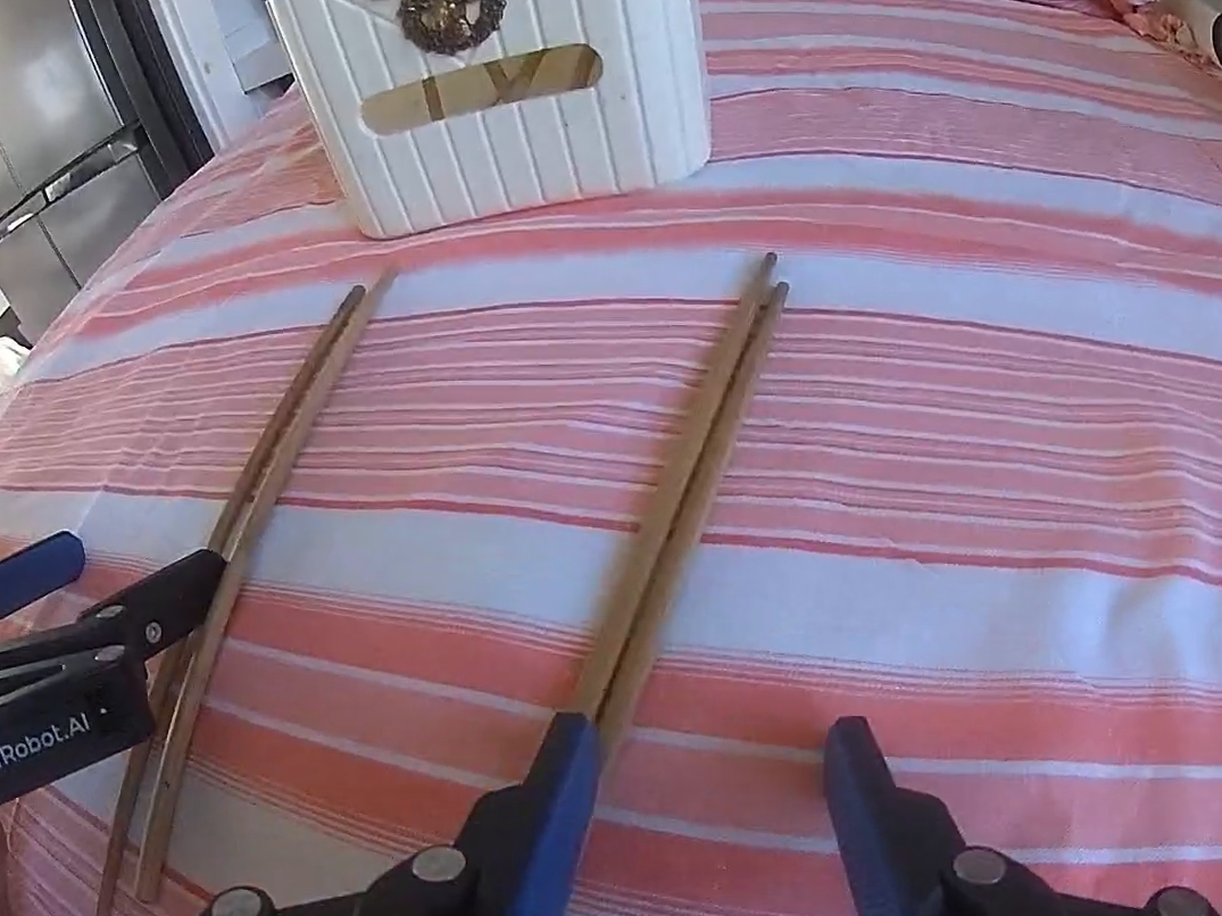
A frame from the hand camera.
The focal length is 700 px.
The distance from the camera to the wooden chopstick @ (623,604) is 14.4 cm.
